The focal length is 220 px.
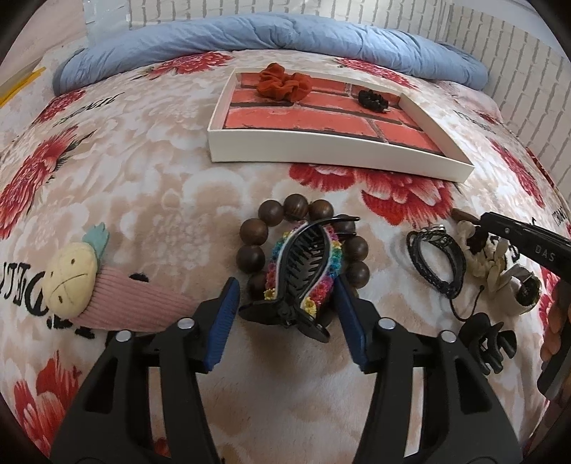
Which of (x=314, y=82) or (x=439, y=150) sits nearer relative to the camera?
(x=439, y=150)

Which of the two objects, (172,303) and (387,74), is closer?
(172,303)

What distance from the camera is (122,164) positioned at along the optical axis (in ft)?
0.615

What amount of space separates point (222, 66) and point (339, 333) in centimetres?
57.8

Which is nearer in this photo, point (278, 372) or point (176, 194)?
point (278, 372)

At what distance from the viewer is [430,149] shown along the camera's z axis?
10.73 inches

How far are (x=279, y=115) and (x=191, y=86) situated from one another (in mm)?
212

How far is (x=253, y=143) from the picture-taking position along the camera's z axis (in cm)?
18.4

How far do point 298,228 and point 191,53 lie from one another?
768mm

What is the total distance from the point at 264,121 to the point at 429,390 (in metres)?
0.280

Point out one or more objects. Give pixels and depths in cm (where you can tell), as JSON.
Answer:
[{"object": "watch", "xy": [526, 289]}, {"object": "pink pineapple-face plush band", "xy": [89, 282]}, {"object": "brown wooden bead bracelet", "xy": [250, 228]}, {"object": "brick-print floor", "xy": [309, 122], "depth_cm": 25.4}, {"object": "orange scrunchie", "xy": [284, 84], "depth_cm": 27.5}, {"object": "black scrunchie", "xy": [373, 98], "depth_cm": 33.4}]

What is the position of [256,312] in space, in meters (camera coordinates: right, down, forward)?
(-0.015, 0.043, 0.104)

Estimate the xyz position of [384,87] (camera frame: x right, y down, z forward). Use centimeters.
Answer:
(19.6, -27.7, 34.0)

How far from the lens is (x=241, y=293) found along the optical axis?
132 mm

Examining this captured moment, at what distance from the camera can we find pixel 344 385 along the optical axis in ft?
0.336

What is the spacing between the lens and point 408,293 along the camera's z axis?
0.459 feet

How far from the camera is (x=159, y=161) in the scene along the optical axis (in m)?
0.191

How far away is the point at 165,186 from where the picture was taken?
17.4 cm
